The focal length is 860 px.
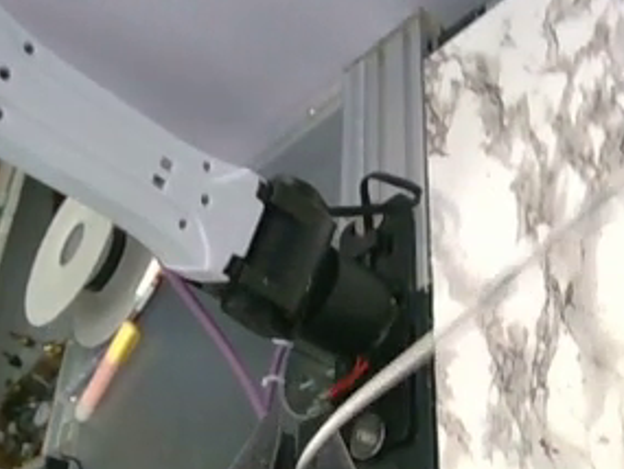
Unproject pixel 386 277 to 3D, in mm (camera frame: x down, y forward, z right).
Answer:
(30, 595, 52)

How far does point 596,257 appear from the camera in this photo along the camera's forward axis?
477 millimetres

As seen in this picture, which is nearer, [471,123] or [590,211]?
[590,211]

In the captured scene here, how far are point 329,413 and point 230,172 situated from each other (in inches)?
7.74

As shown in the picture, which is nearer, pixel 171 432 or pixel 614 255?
pixel 614 255

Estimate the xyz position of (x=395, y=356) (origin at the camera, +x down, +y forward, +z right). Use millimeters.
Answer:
(81, 564, 55)

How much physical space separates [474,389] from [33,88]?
0.951 ft

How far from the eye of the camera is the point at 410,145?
26.59 inches

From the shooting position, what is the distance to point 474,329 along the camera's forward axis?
0.526 meters

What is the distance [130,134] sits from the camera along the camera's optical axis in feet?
1.480

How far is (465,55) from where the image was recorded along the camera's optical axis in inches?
26.50

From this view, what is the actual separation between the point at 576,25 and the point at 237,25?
31.3 cm

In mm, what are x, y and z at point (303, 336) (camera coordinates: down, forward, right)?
(66, 550, -5)

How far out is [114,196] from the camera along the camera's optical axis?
449mm

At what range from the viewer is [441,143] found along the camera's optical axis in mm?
645

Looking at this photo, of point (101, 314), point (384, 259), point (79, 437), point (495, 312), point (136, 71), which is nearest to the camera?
point (495, 312)

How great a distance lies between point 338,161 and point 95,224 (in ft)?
1.129

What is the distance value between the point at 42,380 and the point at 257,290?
213.0 cm

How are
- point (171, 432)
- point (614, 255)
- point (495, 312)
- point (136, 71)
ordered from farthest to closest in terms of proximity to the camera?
point (136, 71) → point (171, 432) → point (495, 312) → point (614, 255)

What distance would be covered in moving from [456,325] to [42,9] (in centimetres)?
47.7

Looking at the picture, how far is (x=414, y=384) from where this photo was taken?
0.542 m

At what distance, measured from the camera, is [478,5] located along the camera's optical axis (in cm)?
74.6

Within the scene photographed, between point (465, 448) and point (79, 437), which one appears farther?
point (79, 437)
